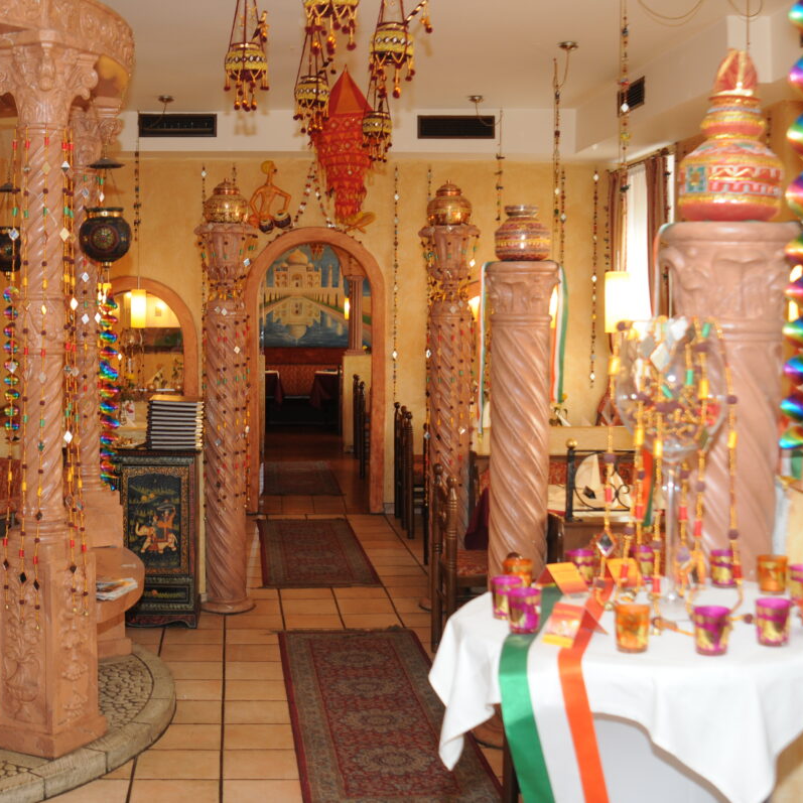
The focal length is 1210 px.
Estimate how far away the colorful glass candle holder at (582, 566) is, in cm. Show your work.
Edges: (566, 552), (592, 582)
Real size ≈ 8.1 cm
Apparent size = sqrt((592 - 566)^2 + (582 - 552)^2) = 40 px
Depth = focal length * real size / apparent size = 1210 * 8.1 / 40 = 245.0 cm
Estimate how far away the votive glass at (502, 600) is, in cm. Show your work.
Edges: (506, 574), (506, 620)
Real size ≈ 8.1 cm
Apparent size = 620 - 574 = 46 px
Depth = focal length * real size / apparent size = 1210 * 8.1 / 46 = 213.1 cm
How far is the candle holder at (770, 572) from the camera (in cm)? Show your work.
Edges: (771, 554), (771, 594)
Real size ≈ 7.8 cm
Apparent size = 594 - 554 = 40 px
Depth = focal length * real size / apparent size = 1210 * 7.8 / 40 = 235.9 cm
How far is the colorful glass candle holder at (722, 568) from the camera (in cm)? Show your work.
Edges: (721, 549), (723, 588)
Real size ≈ 7.8 cm
Apparent size = sqrt((723 - 721)^2 + (588 - 549)^2) = 39 px
Depth = focal length * real size / apparent size = 1210 * 7.8 / 39 = 242.0 cm
